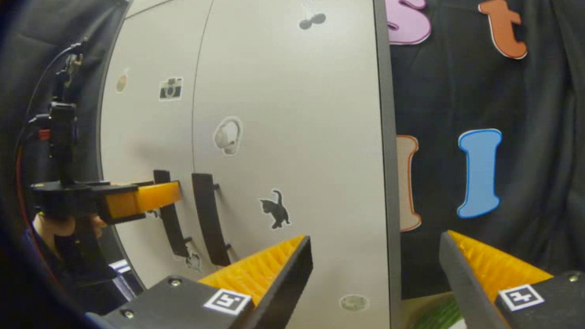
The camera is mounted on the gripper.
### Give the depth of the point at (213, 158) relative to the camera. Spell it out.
Thirty-three centimetres.

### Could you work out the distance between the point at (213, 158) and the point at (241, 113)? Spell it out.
Eight centimetres.

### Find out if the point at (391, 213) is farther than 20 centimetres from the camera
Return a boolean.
True

